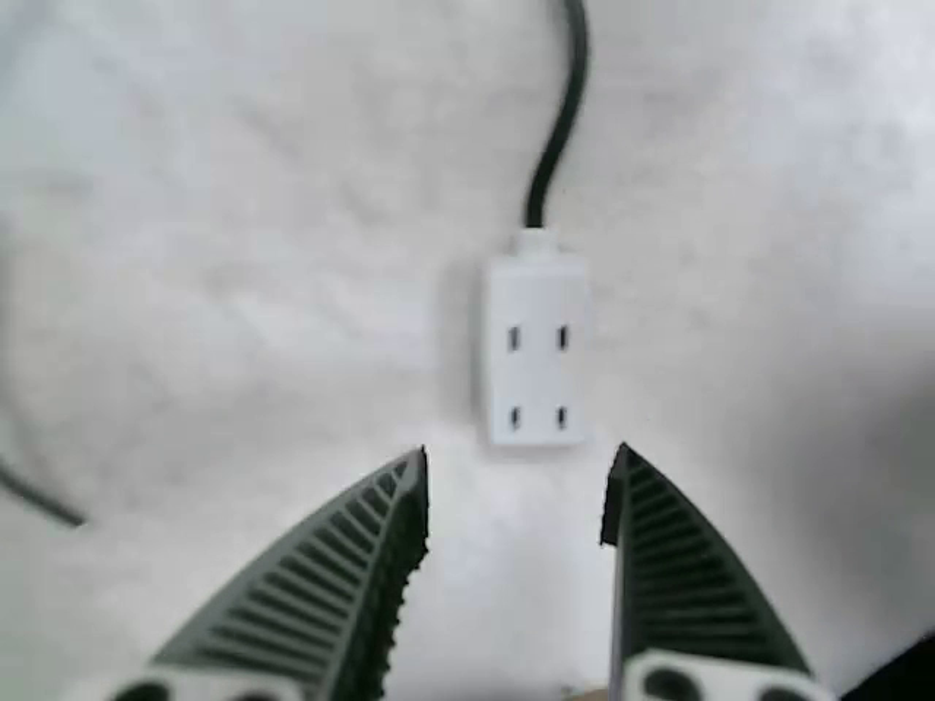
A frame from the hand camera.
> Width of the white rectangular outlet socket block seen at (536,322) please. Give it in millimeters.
29mm
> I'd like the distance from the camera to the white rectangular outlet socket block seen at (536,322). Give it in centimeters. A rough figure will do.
18cm
